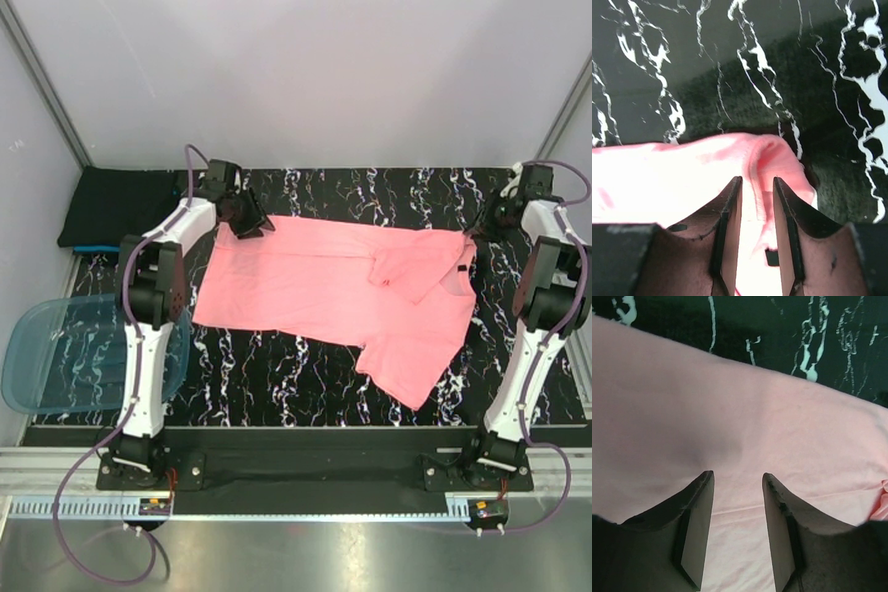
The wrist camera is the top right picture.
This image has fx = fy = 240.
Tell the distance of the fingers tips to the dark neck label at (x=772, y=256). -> About 8.3cm.
